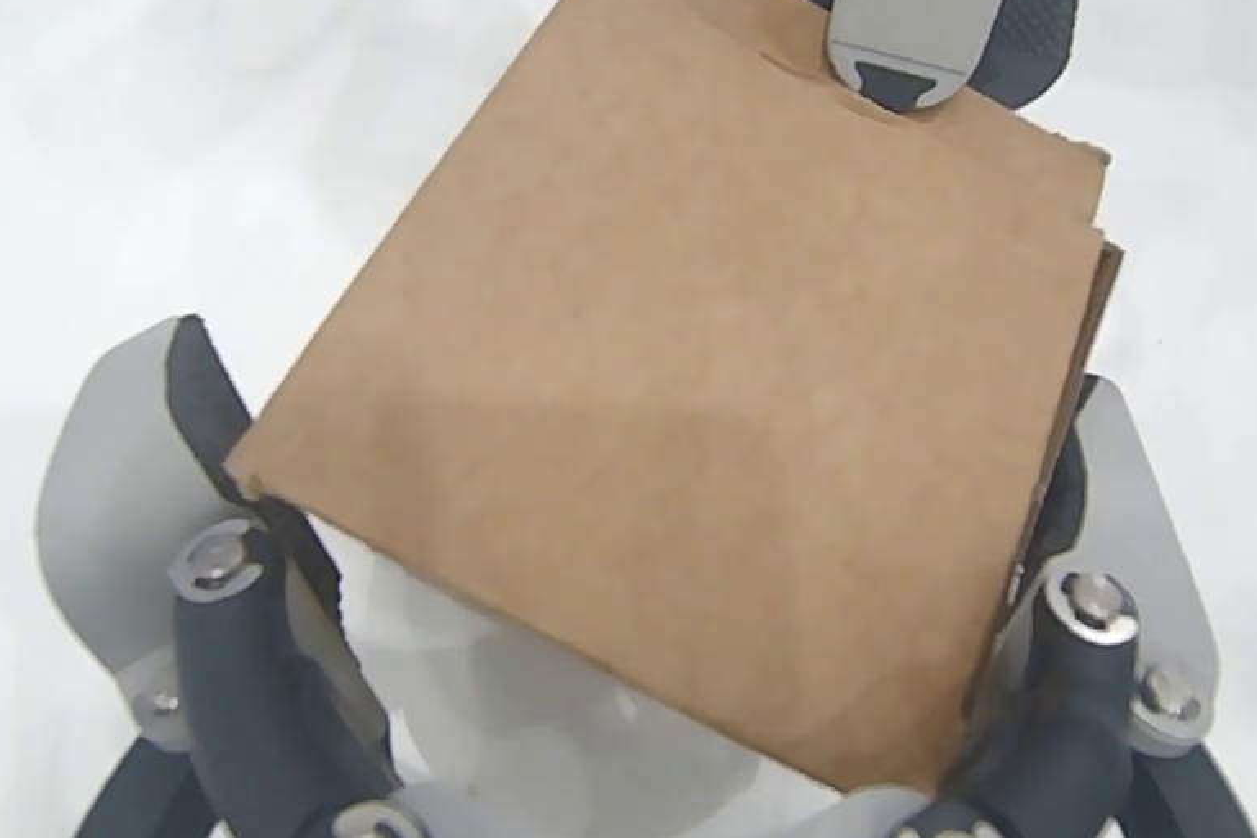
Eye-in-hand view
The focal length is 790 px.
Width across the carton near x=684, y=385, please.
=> 8.5 cm, roughly.
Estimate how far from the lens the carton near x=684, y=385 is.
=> About 9.2 cm.
